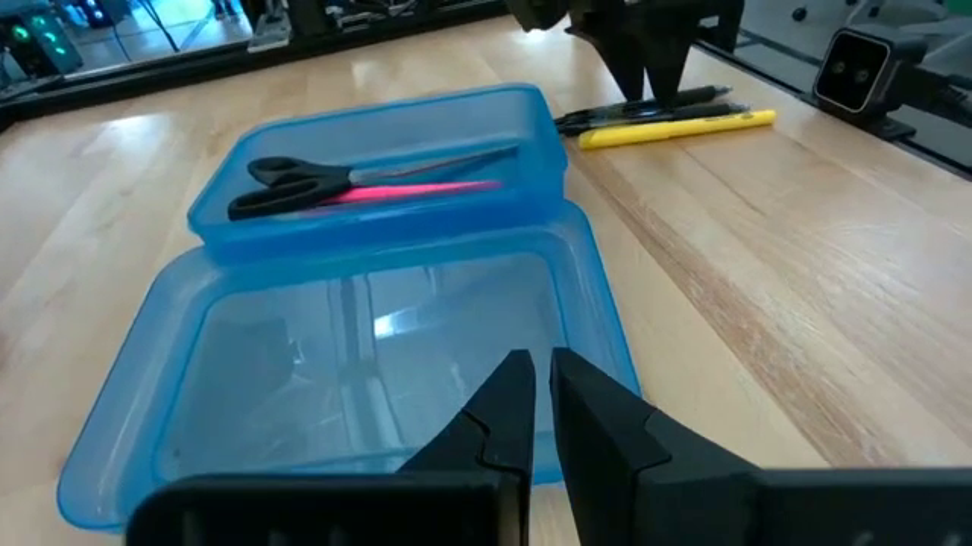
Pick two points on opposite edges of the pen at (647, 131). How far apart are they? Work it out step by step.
True size ≈ 13.4 cm
Edges: (578, 140), (774, 116)
Apparent size = √((774 - 578)² + (140 - 116)²) = 197 px
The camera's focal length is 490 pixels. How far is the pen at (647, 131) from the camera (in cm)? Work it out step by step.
Distance = focal length · true size / apparent size = 490 · 13.4 / 197 = 33.3 cm
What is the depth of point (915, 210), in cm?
25.5
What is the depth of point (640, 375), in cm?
20.2
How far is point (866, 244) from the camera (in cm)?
24.1
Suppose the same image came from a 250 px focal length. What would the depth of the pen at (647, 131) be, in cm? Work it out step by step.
Distance = focal length · true size / apparent size = 250 · 13.4 / 197 = 17.0 cm
